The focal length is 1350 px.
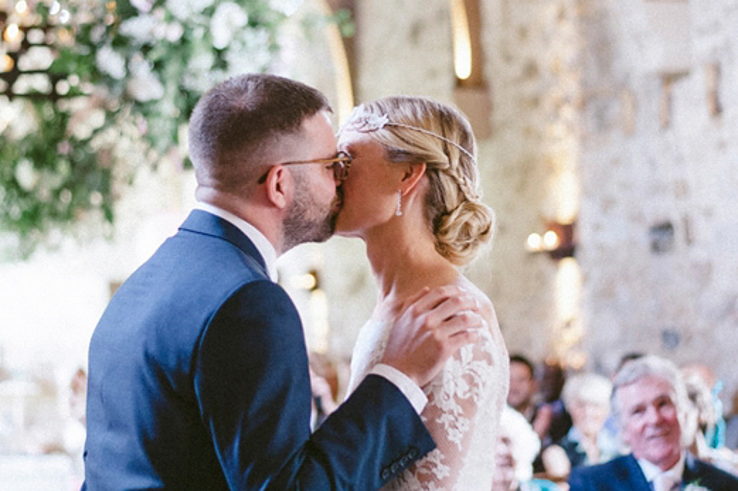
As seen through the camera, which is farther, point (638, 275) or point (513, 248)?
point (513, 248)

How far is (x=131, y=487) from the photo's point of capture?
171cm

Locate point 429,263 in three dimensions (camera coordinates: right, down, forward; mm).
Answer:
(91, 27, 2015)

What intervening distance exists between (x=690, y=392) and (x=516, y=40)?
225 inches

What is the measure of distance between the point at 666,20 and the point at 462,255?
17.1 feet

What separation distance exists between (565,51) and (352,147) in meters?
6.69

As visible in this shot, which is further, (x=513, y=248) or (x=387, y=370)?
(x=513, y=248)

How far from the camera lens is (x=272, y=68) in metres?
5.82

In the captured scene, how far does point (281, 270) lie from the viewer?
13318 millimetres

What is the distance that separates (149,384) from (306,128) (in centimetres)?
39

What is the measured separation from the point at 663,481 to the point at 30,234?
178 inches

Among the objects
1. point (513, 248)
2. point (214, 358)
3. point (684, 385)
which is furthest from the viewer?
point (513, 248)

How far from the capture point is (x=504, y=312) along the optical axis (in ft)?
30.8

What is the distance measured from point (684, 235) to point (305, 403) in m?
5.73

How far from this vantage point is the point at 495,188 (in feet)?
31.5

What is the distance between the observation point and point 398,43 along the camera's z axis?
37.0 ft

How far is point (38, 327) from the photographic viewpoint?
59.1 feet

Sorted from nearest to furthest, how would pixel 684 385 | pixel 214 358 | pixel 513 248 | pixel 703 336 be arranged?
1. pixel 214 358
2. pixel 684 385
3. pixel 703 336
4. pixel 513 248

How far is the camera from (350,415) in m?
1.67

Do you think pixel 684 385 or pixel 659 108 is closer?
pixel 684 385

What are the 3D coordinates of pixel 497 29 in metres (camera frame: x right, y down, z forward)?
(0.91, -1.53, 9.50)

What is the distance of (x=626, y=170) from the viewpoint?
770cm

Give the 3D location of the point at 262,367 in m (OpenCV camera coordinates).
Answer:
(-0.13, 0.15, 1.63)
